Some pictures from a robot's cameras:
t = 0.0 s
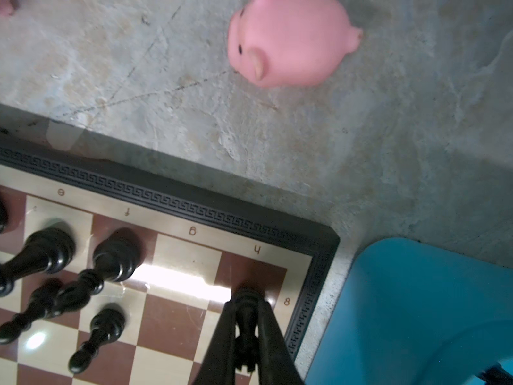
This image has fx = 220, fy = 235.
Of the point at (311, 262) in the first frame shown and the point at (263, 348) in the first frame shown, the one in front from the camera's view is the point at (263, 348) in the first frame shown.
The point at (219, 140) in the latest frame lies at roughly 0.106m from the camera.
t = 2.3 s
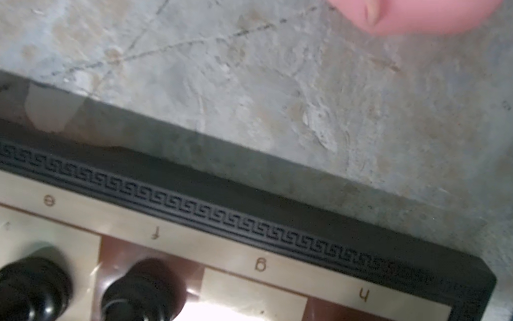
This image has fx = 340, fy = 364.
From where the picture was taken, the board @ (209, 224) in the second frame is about 0.100m away.
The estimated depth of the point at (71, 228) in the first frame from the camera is 0.097m.
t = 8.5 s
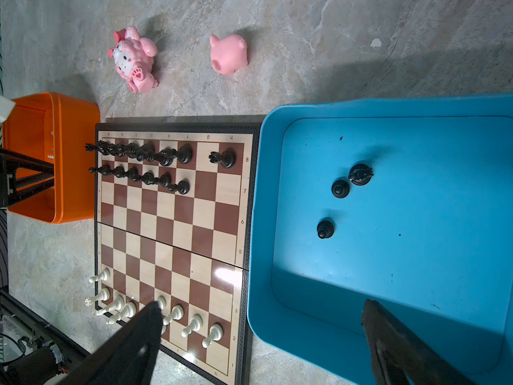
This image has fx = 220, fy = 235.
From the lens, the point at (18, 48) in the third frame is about 0.475m away.
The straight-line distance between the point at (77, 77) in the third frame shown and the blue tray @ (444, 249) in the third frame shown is 0.560m.
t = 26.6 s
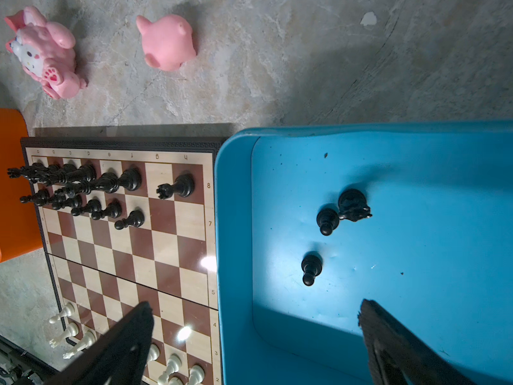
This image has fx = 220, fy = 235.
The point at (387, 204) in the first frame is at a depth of 0.115m.
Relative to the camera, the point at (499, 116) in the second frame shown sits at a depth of 0.088m.
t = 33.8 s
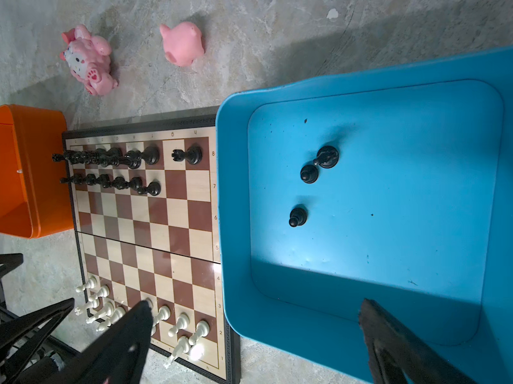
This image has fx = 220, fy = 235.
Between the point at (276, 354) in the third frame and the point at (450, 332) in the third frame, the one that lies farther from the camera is the point at (276, 354) in the third frame.
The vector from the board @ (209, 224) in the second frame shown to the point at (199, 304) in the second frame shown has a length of 0.024m.
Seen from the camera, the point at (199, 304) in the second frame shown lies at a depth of 0.105m.
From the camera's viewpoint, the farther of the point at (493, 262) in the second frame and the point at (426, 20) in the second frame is the point at (493, 262) in the second frame.
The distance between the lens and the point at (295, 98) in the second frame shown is 0.105m.
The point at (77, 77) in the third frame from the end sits 0.384m from the camera.
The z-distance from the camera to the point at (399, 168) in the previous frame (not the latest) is 0.137m.
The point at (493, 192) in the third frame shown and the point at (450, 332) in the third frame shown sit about 0.106m from each other.
